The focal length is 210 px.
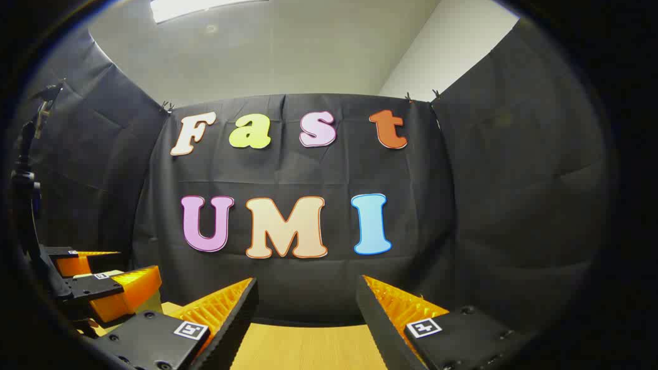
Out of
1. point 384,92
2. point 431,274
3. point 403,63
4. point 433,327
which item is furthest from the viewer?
point 384,92

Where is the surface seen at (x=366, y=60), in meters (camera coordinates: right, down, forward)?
(0.527, -1.815, 2.181)

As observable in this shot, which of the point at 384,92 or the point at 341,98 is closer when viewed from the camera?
the point at 341,98

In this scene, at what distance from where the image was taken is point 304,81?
250.6cm

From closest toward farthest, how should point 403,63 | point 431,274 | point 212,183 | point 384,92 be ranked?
point 431,274 < point 212,183 < point 403,63 < point 384,92

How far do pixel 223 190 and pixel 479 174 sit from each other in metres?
1.299

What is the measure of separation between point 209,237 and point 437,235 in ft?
3.582

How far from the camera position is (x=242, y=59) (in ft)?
6.475

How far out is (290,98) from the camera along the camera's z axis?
1209mm

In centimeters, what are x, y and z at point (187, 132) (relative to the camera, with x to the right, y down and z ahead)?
(-90.2, -41.9, 108.5)

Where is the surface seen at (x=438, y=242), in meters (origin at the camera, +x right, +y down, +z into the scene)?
(0.548, 0.296, 0.875)

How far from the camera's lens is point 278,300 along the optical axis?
2.414 ft

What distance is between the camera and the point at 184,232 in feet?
2.684

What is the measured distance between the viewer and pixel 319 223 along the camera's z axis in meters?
0.877

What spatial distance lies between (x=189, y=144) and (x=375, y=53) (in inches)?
93.31

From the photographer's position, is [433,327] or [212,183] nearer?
[433,327]

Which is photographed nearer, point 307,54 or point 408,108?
point 408,108

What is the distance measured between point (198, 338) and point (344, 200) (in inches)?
34.96

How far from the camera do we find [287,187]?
947 mm

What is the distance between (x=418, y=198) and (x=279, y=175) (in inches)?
26.93

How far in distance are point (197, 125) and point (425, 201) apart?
1.456m

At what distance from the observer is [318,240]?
84.7cm

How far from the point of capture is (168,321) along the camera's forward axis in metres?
0.053
